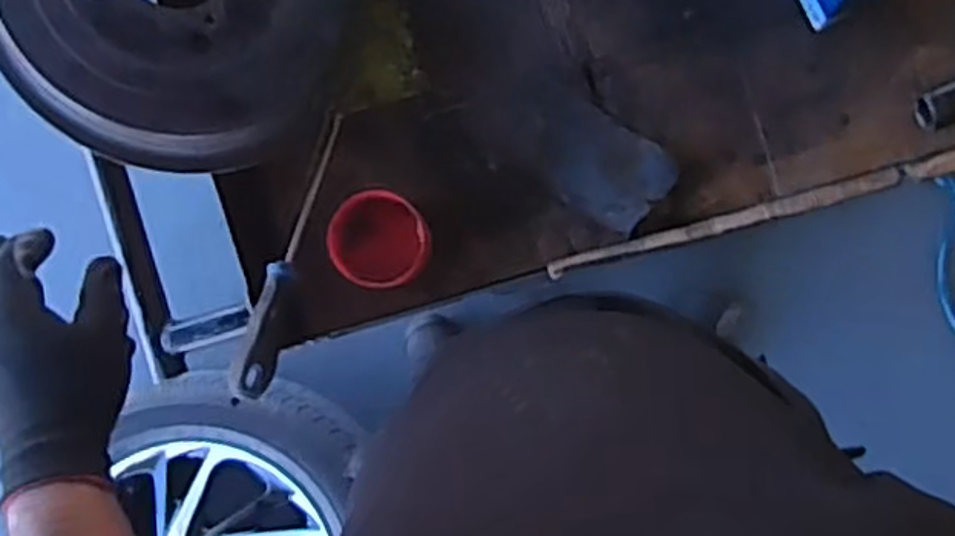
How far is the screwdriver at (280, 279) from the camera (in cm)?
64.6
